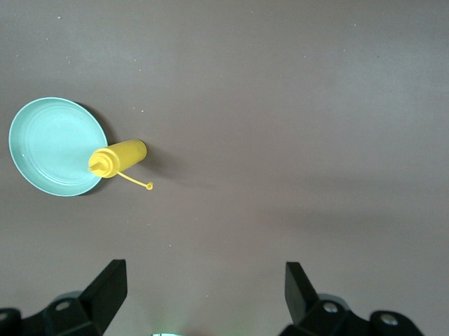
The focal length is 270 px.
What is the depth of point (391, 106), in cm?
51.7
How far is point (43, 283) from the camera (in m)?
0.636
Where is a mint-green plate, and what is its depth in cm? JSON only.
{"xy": [55, 136], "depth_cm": 55.0}
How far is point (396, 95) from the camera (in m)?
0.512
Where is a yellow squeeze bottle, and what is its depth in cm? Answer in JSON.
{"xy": [108, 161], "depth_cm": 40.9}
